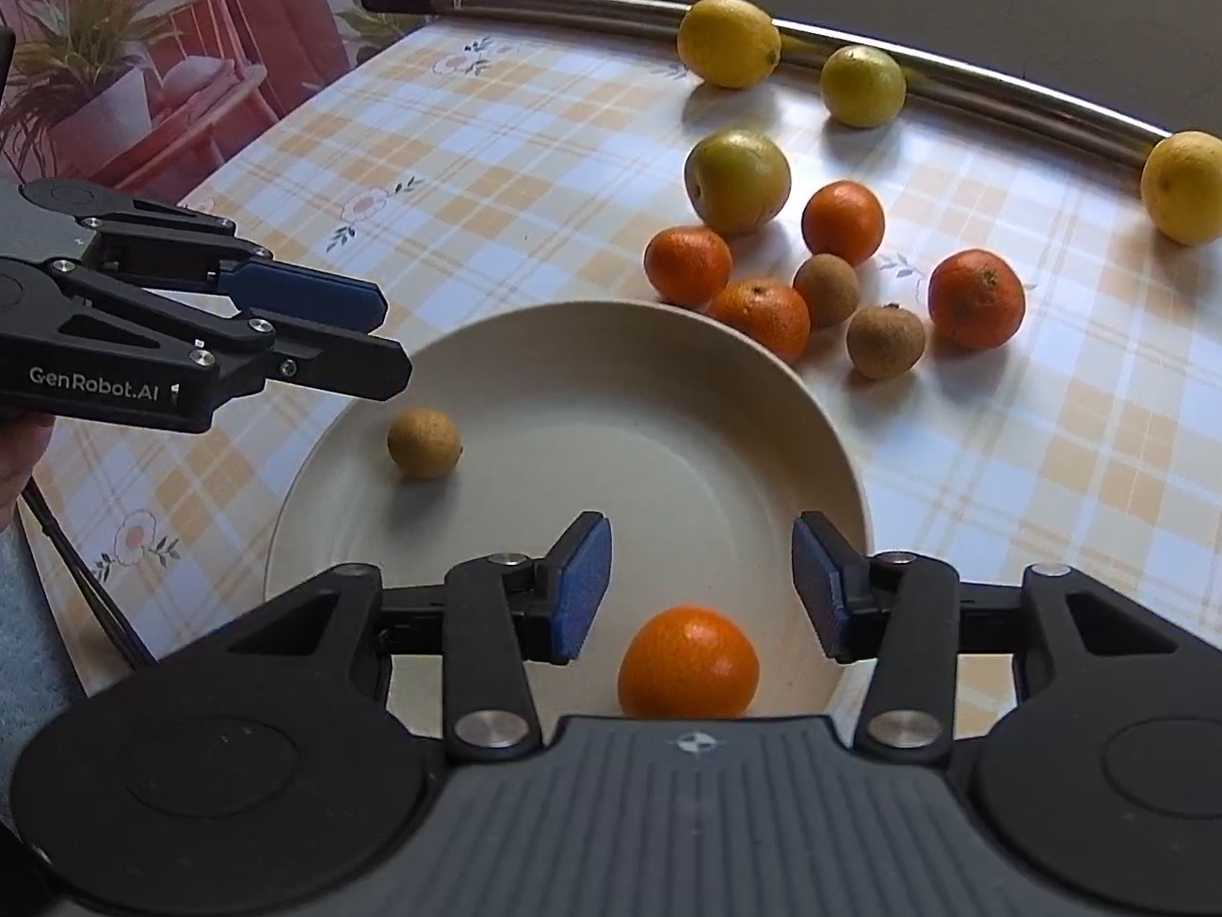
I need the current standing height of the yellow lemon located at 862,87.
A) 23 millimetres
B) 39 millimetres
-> B) 39 millimetres
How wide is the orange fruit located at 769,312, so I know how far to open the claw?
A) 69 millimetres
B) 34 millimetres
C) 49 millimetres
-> B) 34 millimetres
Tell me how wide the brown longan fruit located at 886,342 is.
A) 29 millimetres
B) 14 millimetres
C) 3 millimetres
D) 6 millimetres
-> A) 29 millimetres
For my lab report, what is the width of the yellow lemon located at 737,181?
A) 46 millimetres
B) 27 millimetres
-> A) 46 millimetres
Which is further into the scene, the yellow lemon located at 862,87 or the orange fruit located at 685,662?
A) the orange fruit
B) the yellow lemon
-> B) the yellow lemon
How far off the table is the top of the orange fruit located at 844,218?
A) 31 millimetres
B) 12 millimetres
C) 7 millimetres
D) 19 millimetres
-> A) 31 millimetres
